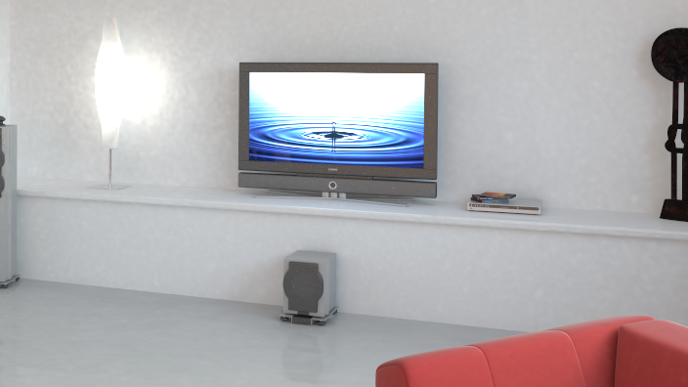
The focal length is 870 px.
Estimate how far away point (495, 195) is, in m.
5.429
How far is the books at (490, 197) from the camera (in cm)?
546.0
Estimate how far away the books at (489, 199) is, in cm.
545.7
